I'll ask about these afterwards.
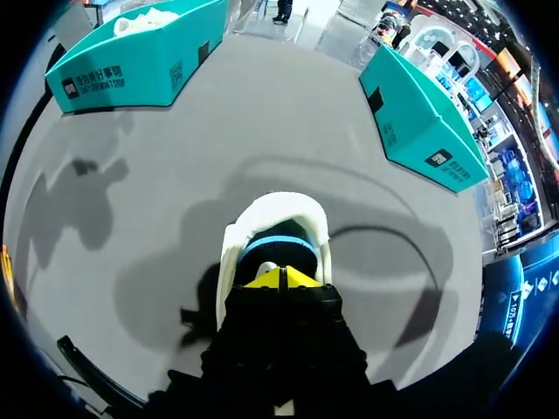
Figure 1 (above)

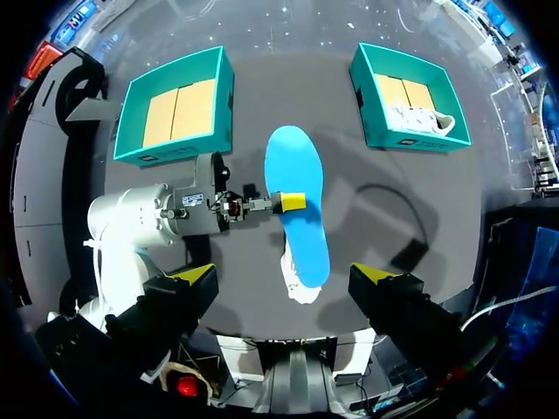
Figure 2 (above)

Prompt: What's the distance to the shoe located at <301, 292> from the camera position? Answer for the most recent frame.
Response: roughly 0.432 m

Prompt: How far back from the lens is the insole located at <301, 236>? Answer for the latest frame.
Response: roughly 0.262 m

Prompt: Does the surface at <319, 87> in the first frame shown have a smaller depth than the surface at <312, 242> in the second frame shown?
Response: no

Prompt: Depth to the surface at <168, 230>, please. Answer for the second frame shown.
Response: roughly 0.222 m

